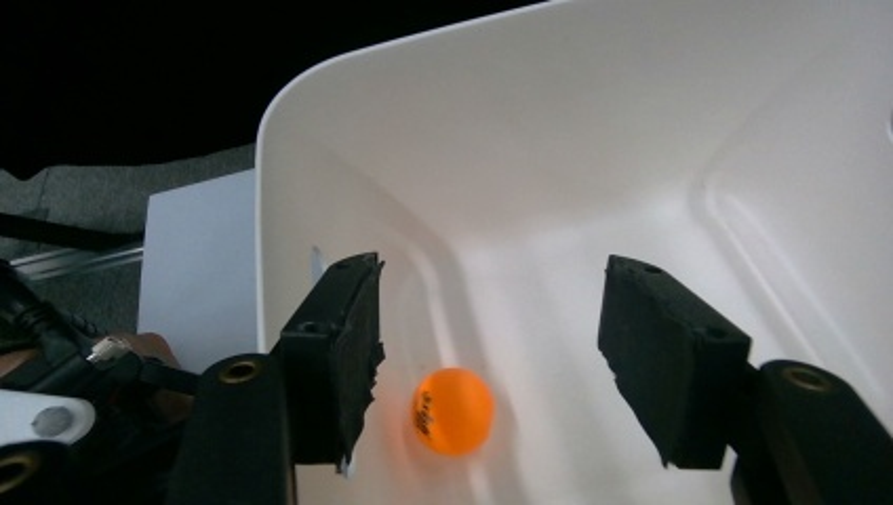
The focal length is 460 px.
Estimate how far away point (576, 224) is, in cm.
28.4
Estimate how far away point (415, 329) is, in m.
0.265
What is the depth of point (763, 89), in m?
0.230
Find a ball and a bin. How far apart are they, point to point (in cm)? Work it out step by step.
Ball: pixel (453, 411), depth: about 22.3 cm
Bin: pixel (588, 135), depth: about 23.5 cm
Gap across the image: about 15.4 cm
Depth gap = 23.5 - 22.3 = 1.2 cm
Distance = sqrt(gap across the image^2 + depth gap^2) = sqrt(15.4^2 + 1.2^2) = 15.4 cm
